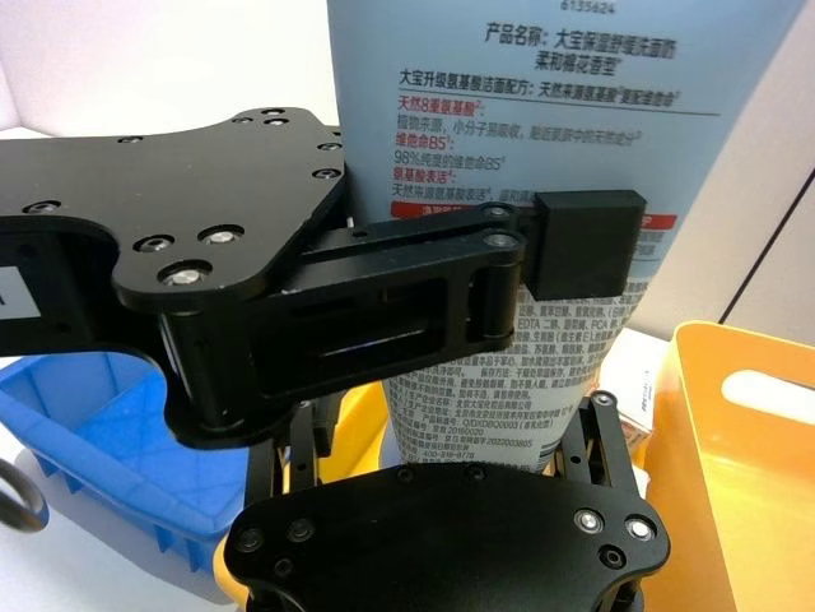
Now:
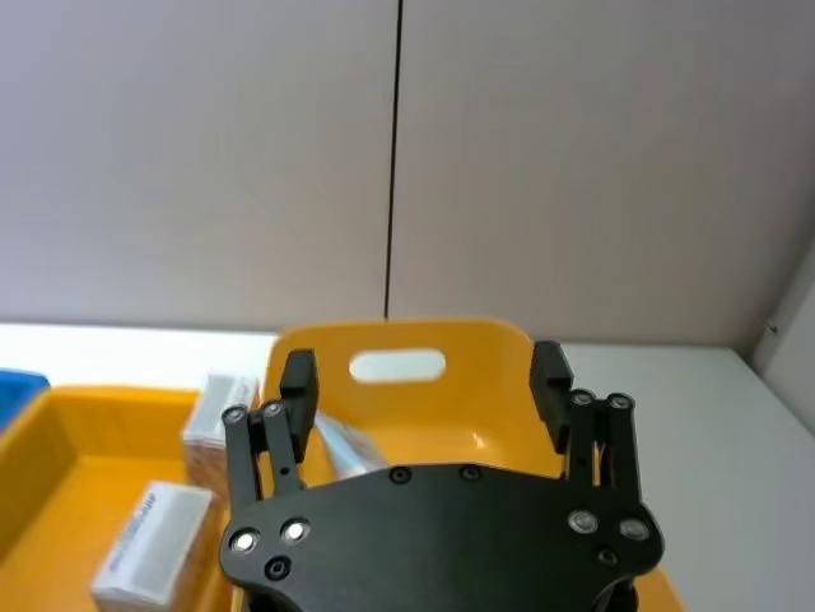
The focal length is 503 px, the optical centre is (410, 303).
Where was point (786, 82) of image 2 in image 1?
out of view
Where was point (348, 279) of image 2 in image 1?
[704, 285]
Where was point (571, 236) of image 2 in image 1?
out of view
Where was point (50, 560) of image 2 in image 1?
hidden
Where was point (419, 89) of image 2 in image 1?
out of view
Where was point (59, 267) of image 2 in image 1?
hidden
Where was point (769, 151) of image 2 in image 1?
out of view
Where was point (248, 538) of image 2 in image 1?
on the gripper
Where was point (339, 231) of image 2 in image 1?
[720, 231]
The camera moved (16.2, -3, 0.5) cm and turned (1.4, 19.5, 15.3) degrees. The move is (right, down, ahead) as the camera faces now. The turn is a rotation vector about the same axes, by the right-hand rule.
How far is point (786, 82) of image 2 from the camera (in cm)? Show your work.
In image 1: out of view, so can't triangulate
Depth by eye ≈ 41.3 cm
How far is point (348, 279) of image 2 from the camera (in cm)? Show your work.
In image 1: (704, 285)
Lens distortion: small
Corrected for the turn = (704, 285) rotated by (-1.4, -19.5, -15.3) degrees = (496, 252)
Shift in x = 496 − 348 = 148 px
Pixels from centre = 496 − 410 = 86 px
Depth = (focal length × move right − pixels from centre × move ahead) ÷ shift = (503 × 16.2 − 86 × 0.5) ÷ 148 = (8148.6 − 43) ÷ 148 = 8105.6 ÷ 148 = 54.8 cm
